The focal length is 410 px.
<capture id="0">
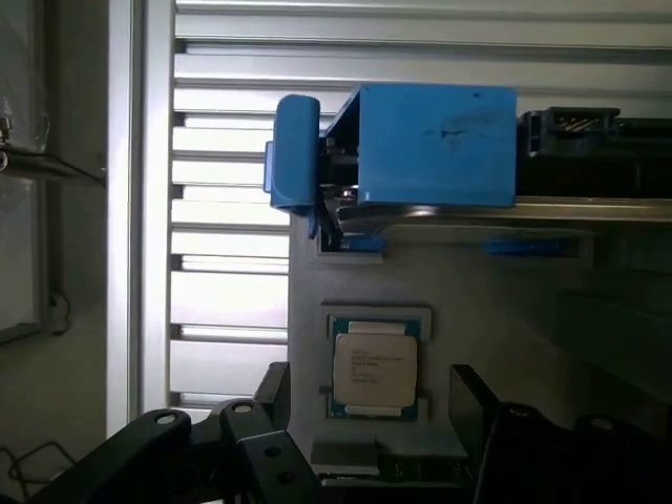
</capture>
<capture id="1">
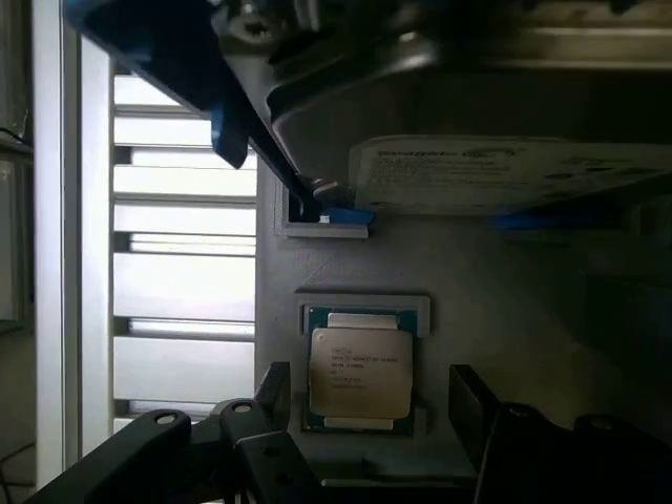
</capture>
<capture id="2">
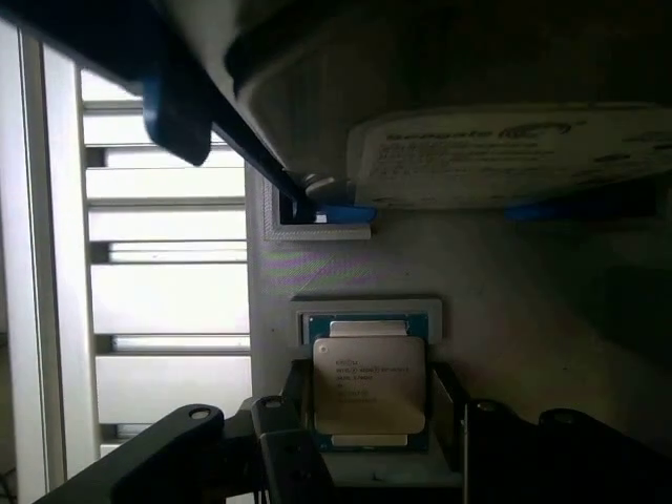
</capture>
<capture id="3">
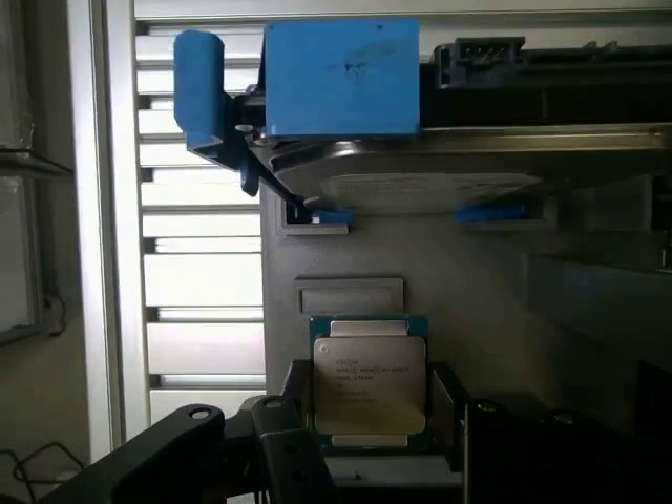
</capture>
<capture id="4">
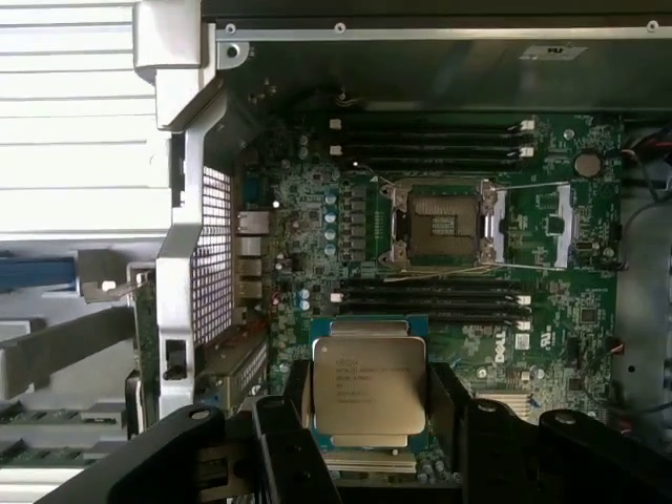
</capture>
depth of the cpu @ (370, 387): 136 mm.
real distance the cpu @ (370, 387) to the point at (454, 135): 258 mm.
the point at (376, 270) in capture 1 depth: 181 mm.
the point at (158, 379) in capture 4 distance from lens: 311 mm.
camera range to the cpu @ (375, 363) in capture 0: 211 mm.
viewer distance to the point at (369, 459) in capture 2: 166 mm.
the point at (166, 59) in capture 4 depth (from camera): 191 mm.
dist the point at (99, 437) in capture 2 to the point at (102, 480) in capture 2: 128 mm.
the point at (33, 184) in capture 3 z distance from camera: 1012 mm.
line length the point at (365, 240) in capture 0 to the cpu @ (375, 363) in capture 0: 63 mm.
